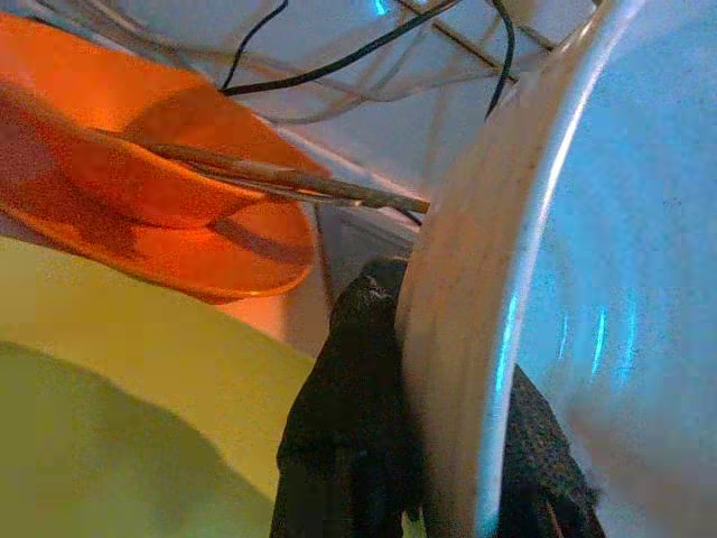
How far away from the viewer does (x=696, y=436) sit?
14.7cm

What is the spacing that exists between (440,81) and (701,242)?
380mm

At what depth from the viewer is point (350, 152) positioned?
0.509 m

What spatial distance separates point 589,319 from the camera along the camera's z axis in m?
0.149

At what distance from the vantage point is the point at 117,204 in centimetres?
23.6

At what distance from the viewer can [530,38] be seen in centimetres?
42.8

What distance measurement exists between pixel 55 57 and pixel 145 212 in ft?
0.360

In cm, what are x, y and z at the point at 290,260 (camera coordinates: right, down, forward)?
(-4.8, -0.6, 30.5)

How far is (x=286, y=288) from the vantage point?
10.76 inches

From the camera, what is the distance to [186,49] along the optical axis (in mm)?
420

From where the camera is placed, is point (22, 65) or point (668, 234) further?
point (22, 65)

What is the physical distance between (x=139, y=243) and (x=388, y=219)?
312 mm

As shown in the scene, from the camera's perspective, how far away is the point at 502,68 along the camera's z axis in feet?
1.473

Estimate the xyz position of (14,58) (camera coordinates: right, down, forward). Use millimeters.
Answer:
(-172, -104, 223)

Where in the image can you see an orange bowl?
(146,189)

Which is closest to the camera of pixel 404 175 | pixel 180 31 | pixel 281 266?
pixel 281 266

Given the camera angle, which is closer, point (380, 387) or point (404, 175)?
point (380, 387)

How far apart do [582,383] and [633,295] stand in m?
0.034
